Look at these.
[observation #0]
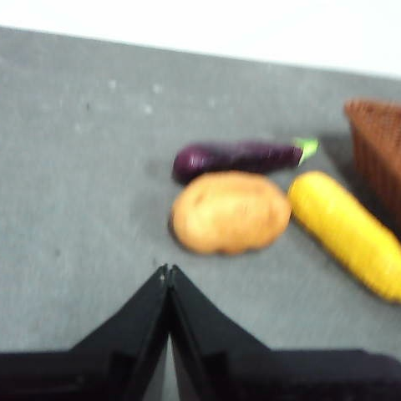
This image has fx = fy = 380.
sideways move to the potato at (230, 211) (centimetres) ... 4.5 right
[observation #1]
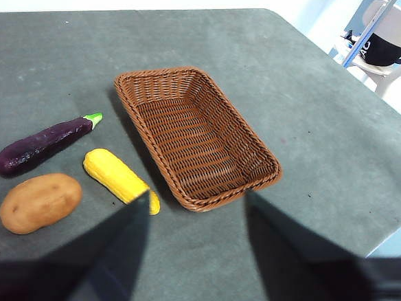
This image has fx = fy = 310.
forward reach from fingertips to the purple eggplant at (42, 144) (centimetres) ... 29.4
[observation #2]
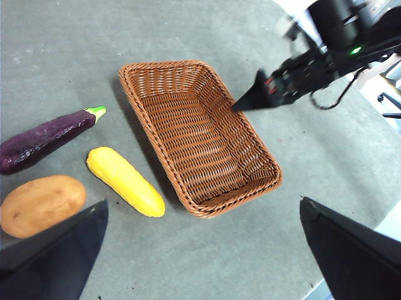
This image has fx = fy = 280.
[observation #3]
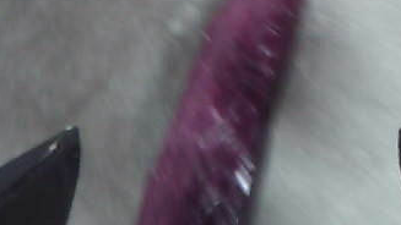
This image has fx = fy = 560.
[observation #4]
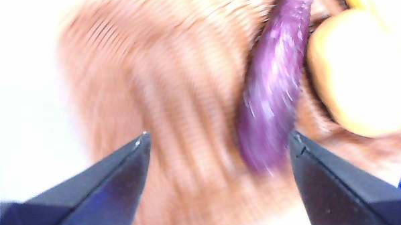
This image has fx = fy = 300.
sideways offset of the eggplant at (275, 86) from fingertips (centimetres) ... 3.8 right
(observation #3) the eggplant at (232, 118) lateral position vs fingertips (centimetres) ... 0.3 left
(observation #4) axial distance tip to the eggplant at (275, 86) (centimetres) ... 7.8
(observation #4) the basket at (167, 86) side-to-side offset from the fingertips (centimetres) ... 4.0 left
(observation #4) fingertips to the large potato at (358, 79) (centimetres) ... 11.7
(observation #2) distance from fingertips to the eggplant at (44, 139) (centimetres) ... 33.4
